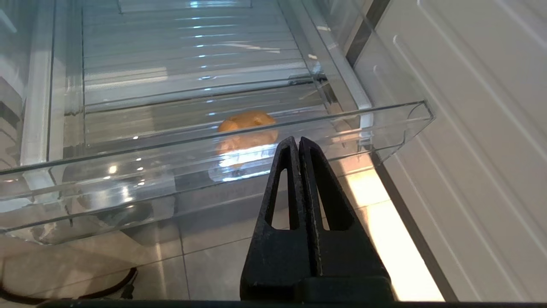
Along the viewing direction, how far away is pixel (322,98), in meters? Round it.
About 0.51 meters.
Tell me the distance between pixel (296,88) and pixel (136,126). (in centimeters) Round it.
About 28 centimeters, straight-line.
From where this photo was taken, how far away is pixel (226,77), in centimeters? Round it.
Its depth is about 50 centimeters.
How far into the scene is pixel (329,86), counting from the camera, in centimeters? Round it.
Pixel (329,86) sits about 49 centimeters away.
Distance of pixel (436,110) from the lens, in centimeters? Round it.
Pixel (436,110) sits about 36 centimeters away.
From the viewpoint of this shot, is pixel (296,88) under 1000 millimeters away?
Yes
